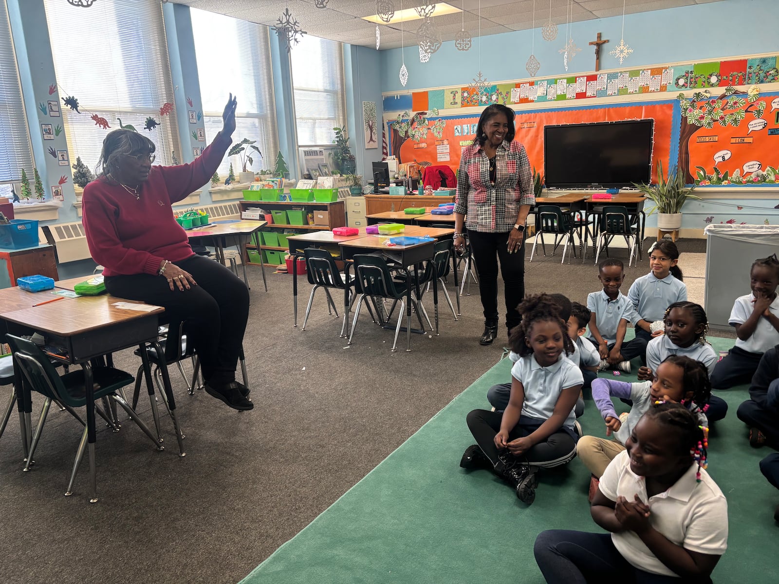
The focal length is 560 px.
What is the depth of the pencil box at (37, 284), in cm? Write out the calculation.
Edge pixels: (18, 286), (54, 280)
Actual span ≈ 20.1 cm
Apparent span = sqrt((54 - 18)^2 + (286 - 280)^2) = 36 px
Distance = focal length * actual span / apparent span = 560 * 20.1 / 36 = 312.7 cm
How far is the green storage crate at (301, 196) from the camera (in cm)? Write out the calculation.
Edge pixels: (290, 195), (313, 195)
Actual span ≈ 30.5 cm
Apparent span = 313 - 290 = 23 px
Distance = focal length * actual span / apparent span = 560 * 30.5 / 23 = 742.6 cm
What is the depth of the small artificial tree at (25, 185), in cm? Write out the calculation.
Edge pixels: (23, 168), (23, 199)
Actual span ≈ 31.2 cm
Apparent span = 199 - 168 = 31 px
Distance = focal length * actual span / apparent span = 560 * 31.2 / 31 = 563.6 cm
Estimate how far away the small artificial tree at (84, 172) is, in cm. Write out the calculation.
Edge pixels: (76, 157), (94, 179)
Actual span ≈ 30.8 cm
Apparent span = sqrt((94 - 76)^2 + (179 - 157)^2) = 28 px
Distance = focal length * actual span / apparent span = 560 * 30.8 / 28 = 616.0 cm
